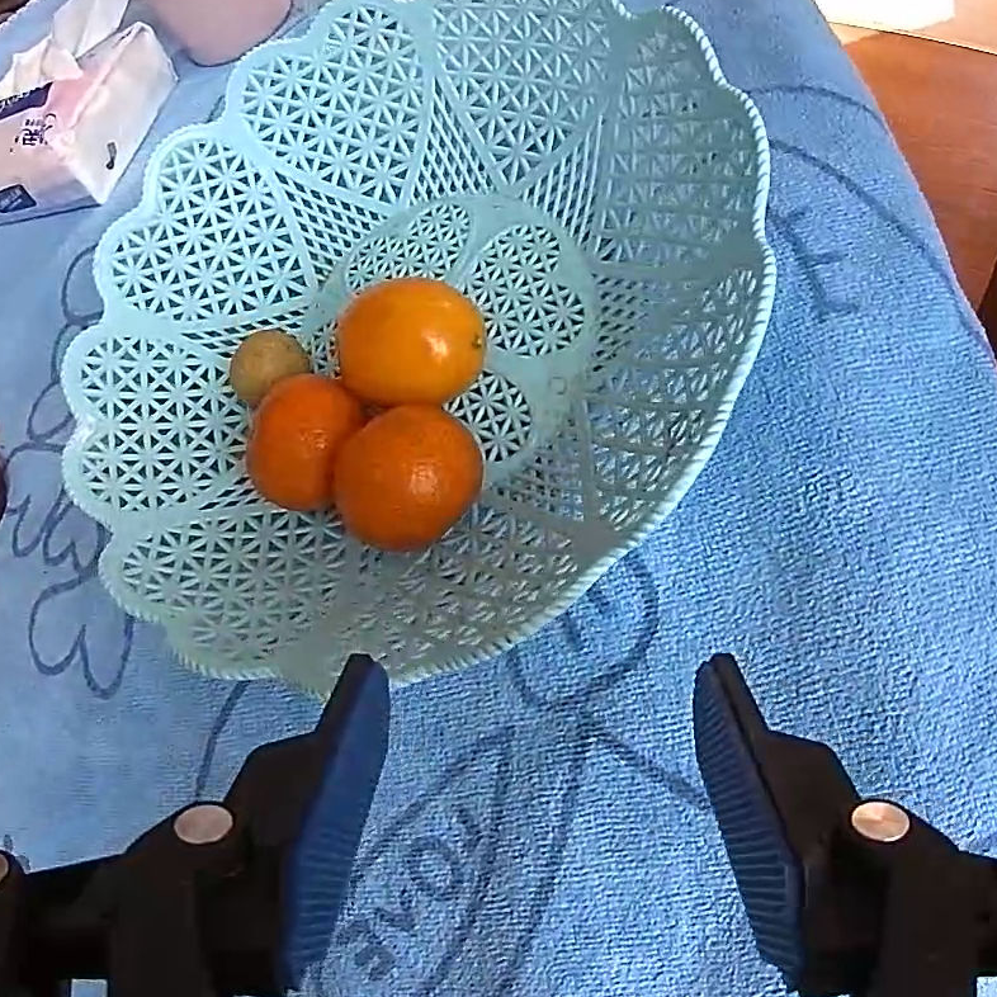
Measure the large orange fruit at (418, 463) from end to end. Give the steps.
Physical span ≈ 3.9 cm
Opposite edges: (350, 532), (460, 422)
Apparent span = √((460 - 350)² + (532 - 422)²) = 156 px
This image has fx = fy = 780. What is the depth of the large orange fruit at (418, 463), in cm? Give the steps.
Distance from the camera = focal length · physical span / apparent span = 780 · 3.9 / 156 = 19.5 cm
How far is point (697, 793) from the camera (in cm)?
16.7
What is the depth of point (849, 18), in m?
1.246
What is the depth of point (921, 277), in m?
0.177
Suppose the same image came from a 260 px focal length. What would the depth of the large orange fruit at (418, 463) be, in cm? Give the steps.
Distance from the camera = focal length · physical span / apparent span = 260 · 3.9 / 156 = 6.5 cm
